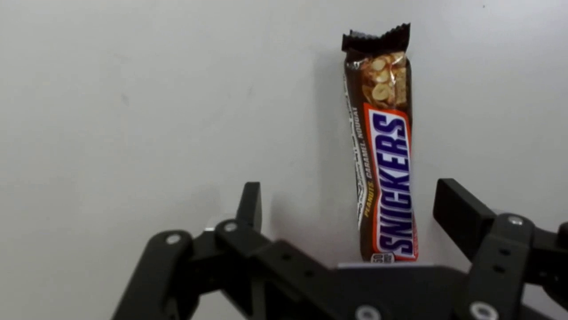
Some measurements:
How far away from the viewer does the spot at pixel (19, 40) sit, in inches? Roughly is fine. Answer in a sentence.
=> The distance between the lens and the spot at pixel (19, 40) is 6 inches.
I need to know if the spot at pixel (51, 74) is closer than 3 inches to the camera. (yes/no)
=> No.
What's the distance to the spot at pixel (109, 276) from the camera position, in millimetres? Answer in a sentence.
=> The spot at pixel (109, 276) lies at roughly 185 millimetres from the camera.
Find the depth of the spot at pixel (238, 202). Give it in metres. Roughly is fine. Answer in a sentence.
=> The spot at pixel (238, 202) lies at roughly 0.18 metres from the camera.
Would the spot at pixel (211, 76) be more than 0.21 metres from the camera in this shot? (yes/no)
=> No.
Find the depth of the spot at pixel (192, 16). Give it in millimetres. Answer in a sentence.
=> Looking through the camera, the spot at pixel (192, 16) is about 160 millimetres away.
